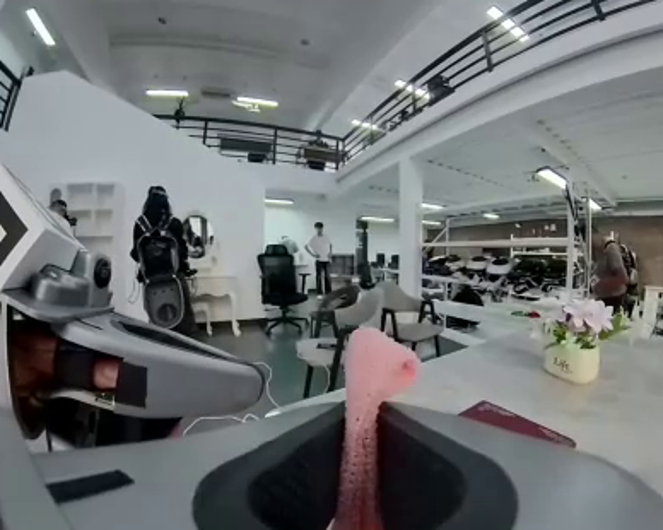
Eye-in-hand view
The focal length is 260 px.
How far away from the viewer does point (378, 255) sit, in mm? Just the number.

5779

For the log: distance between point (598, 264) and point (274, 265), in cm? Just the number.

394.6

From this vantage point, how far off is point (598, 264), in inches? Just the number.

71.3

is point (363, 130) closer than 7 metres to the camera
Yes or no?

yes

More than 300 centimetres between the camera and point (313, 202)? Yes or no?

yes

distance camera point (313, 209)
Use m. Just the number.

5.465

